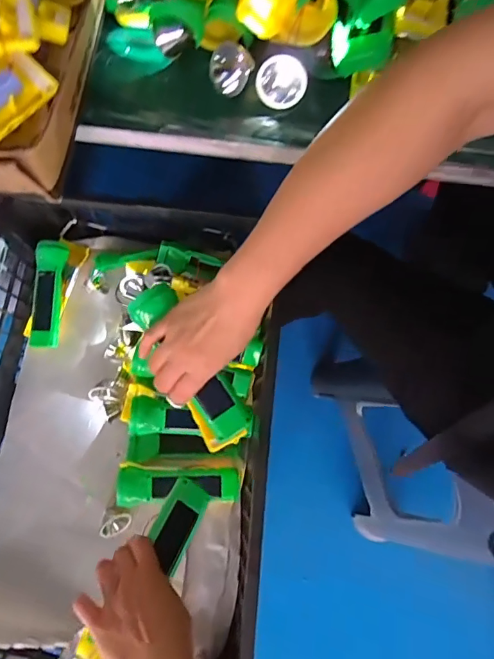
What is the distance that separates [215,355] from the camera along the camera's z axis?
387 millimetres

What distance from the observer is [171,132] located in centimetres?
37.9

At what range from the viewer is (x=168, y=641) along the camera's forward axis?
37.2 centimetres

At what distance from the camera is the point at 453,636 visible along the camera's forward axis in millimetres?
996

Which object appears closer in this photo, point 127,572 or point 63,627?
point 127,572

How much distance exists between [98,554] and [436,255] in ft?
1.978

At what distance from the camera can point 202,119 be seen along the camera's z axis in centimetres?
38.8

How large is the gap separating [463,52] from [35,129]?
0.960ft

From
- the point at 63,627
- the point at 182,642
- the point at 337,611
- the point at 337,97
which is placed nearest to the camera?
the point at 182,642

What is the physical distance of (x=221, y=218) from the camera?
60.0 cm

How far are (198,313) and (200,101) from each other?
0.669 feet

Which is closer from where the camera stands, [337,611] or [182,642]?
[182,642]

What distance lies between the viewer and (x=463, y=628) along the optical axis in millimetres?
995

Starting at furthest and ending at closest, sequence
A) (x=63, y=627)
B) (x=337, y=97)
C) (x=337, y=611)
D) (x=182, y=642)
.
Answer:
(x=337, y=611) > (x=63, y=627) > (x=337, y=97) > (x=182, y=642)

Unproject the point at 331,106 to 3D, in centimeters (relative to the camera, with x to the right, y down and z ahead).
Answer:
(8.9, -24.2, 45.8)

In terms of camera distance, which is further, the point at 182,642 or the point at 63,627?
the point at 63,627

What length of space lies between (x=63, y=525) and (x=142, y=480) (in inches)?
5.83

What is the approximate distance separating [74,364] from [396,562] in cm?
83.5

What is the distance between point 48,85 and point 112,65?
0.127 metres

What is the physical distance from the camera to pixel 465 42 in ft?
0.795

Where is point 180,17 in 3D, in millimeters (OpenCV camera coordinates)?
(-57, -265, 338)

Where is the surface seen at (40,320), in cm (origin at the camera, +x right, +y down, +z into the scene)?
(-31.7, -1.7, 63.3)

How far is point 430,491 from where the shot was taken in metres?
0.737
